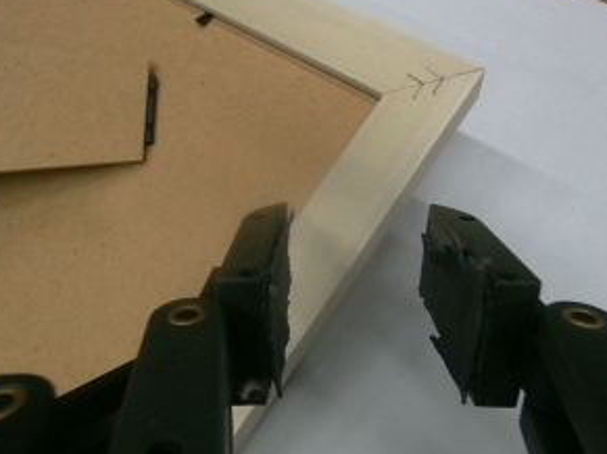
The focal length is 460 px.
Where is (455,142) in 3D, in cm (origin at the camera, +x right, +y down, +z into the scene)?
(6.9, -3.8, 20.4)

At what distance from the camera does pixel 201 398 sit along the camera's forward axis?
0.170ft

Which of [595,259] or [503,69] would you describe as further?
[503,69]

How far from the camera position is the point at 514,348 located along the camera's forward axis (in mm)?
73

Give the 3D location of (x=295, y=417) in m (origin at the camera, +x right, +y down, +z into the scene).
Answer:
(-0.003, 0.066, 0.157)

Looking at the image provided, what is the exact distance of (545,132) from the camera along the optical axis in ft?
0.669

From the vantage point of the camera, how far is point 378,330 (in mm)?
168

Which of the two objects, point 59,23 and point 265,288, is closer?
point 265,288

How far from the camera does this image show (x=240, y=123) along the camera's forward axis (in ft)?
0.489

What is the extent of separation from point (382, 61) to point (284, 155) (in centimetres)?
4.1

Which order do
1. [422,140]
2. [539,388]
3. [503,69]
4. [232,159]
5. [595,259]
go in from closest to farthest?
[539,388] → [422,140] → [232,159] → [595,259] → [503,69]

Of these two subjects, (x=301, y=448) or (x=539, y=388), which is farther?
(x=301, y=448)

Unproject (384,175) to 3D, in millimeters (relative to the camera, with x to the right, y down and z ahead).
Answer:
(22, -14, 121)

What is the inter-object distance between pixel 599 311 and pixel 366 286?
11.1cm

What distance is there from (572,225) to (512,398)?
0.433 feet

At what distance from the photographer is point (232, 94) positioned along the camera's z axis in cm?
15.5

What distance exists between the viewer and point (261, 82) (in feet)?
0.499

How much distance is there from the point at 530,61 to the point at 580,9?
0.052 metres

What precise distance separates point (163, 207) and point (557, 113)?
0.182 m

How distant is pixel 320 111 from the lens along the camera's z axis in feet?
0.453

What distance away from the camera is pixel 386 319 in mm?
170

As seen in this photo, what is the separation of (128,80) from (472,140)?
5.76 inches

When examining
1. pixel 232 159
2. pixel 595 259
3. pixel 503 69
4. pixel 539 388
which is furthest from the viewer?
pixel 503 69
